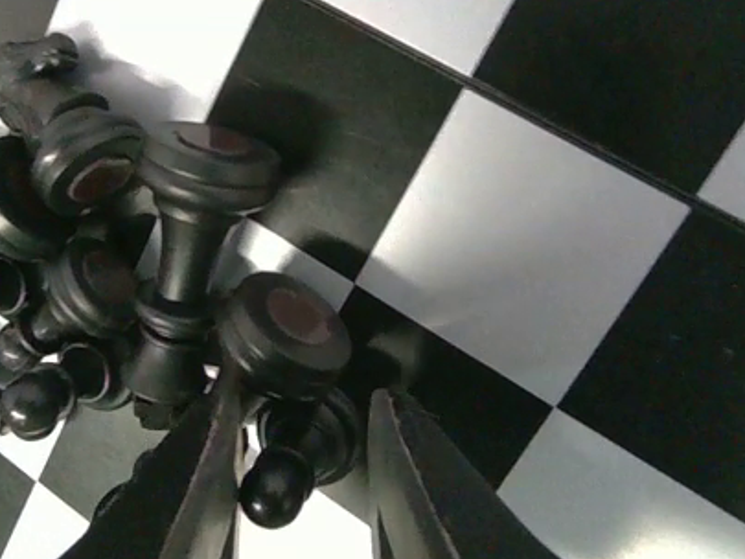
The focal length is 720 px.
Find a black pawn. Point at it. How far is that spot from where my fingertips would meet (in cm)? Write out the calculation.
Where the fingertips would meet: at (304, 437), depth: about 9.5 cm
Black pawn: at (309, 444), depth: about 9.7 cm
Ahead = object depth - fingertip depth = 9.7 - 9.5 = 0.2 cm
Right of the fingertips: about 0.1 cm
Down from the fingertips: about 0.2 cm
Straight-line distance = sqrt(ahead^2 + right^2 + down^2) = sqrt(0.2^2 + 0.1^2 + 0.2^2) = 0.3 cm
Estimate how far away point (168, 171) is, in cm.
9.1
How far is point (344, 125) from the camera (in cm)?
10.2
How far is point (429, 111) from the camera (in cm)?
9.8
